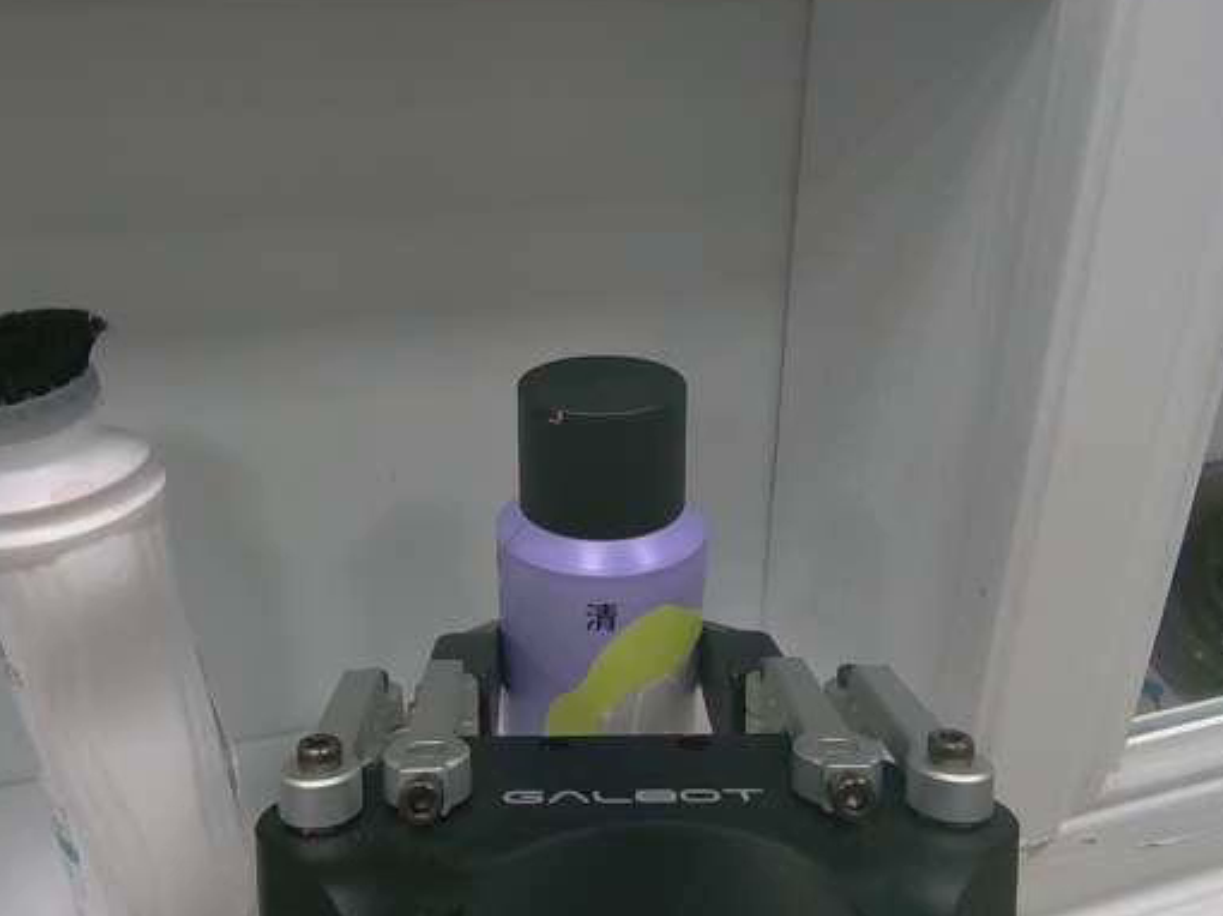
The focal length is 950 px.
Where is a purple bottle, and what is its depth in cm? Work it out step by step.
Location: (600, 538)
Opposite edges: (499, 546), (706, 546)
Apparent span = 706 - 499 = 207 px
Real span ≈ 4.1 cm
Distance = focal length * real span / apparent span = 950 * 4.1 / 207 = 18.8 cm
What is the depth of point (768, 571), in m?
0.317
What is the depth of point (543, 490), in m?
0.181
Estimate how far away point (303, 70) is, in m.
0.221
